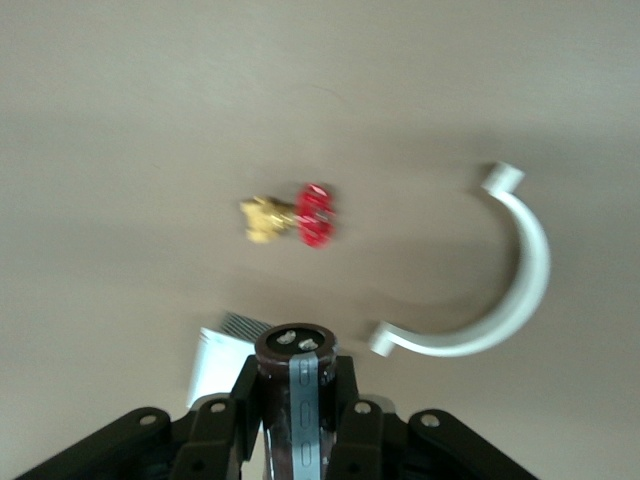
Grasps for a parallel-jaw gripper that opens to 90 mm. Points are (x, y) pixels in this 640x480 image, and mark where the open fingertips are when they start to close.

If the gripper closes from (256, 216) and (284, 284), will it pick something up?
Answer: No

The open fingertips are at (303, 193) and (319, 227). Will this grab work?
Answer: No

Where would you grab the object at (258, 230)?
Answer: [[283, 172], [326, 260]]

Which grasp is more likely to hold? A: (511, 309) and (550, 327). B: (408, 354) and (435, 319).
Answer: B

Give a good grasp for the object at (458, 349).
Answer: [[491, 284], [526, 325]]

